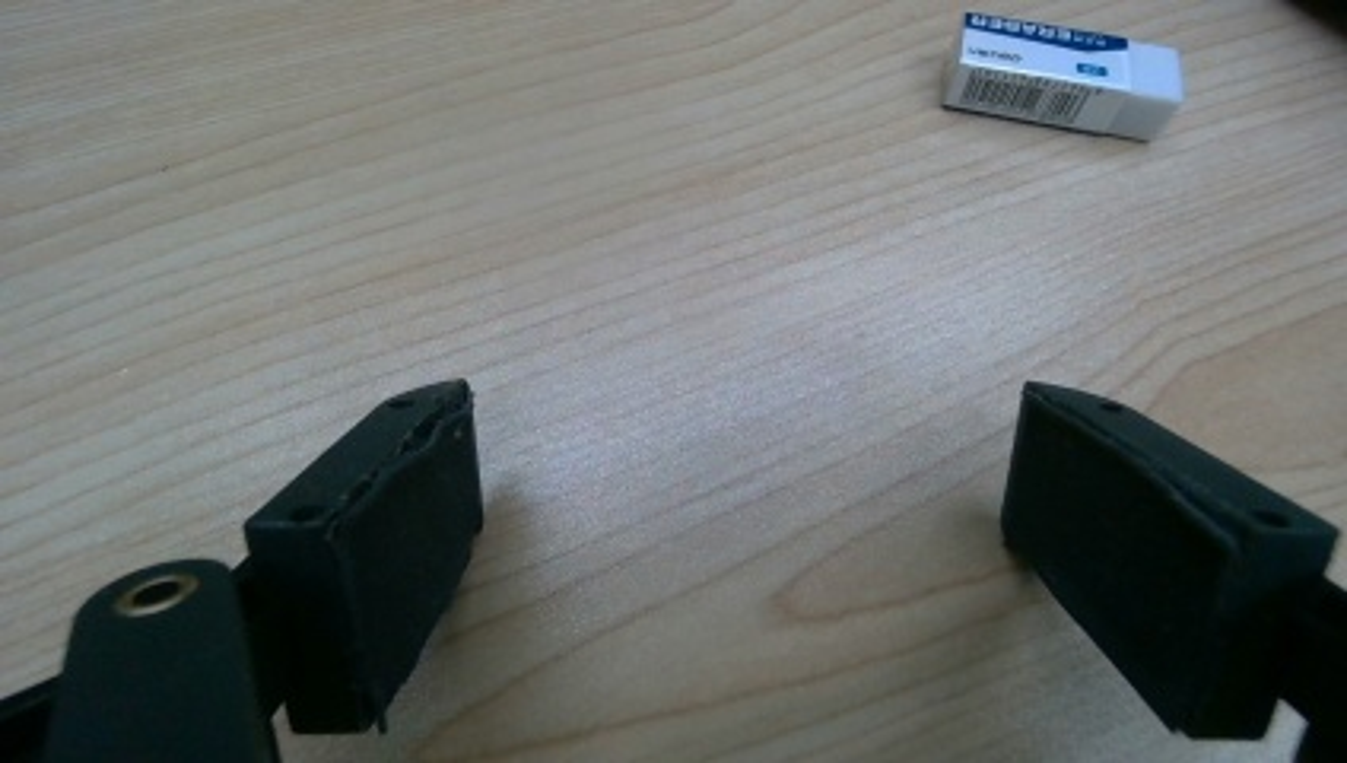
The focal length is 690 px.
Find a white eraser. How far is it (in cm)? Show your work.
Location: (1059, 74)
Endpoints: (957, 60), (1183, 97)
Span in pixels = √((1183 − 957)² + (97 − 60)²) = 229 px
Real span ≈ 4.3 cm
Distance = focal length × real span / span in pixels = 690 × 4.3 / 229 = 13.0 cm
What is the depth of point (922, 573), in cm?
10.0
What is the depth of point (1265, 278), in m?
0.125
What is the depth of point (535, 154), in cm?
14.0
